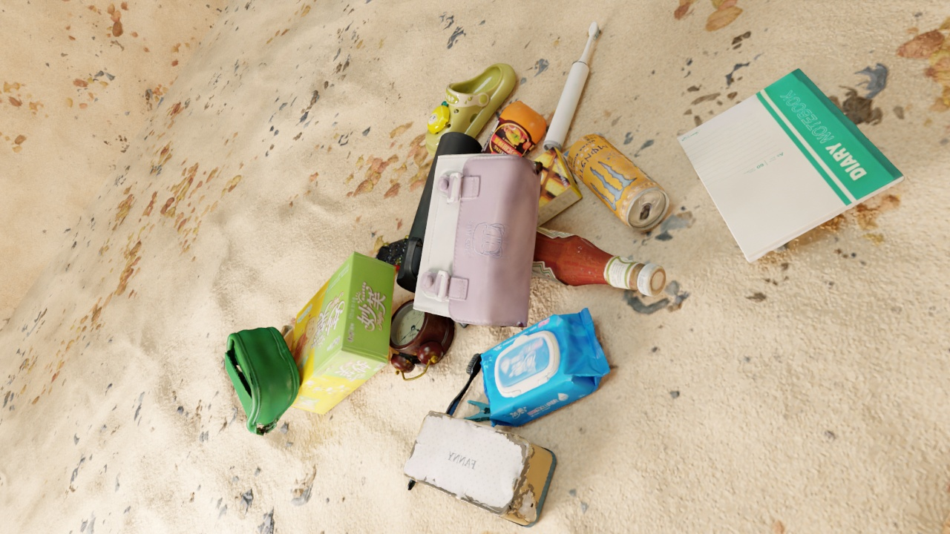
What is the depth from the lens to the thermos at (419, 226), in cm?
98.8
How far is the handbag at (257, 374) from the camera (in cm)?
95.8
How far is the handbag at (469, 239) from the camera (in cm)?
81.4
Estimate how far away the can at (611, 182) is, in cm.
81.4
